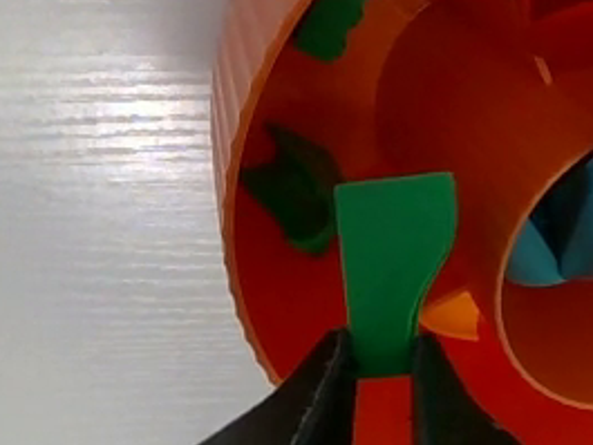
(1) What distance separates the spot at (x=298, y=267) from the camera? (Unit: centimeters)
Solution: 20.0 centimeters
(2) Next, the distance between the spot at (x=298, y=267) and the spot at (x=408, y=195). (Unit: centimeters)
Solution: 6.6 centimeters
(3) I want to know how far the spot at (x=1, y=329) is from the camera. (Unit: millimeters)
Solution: 271 millimeters
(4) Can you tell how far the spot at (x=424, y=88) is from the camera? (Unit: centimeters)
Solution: 19.5 centimeters
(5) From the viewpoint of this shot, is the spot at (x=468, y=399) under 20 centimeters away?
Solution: yes
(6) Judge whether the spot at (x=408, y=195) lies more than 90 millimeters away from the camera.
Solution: yes
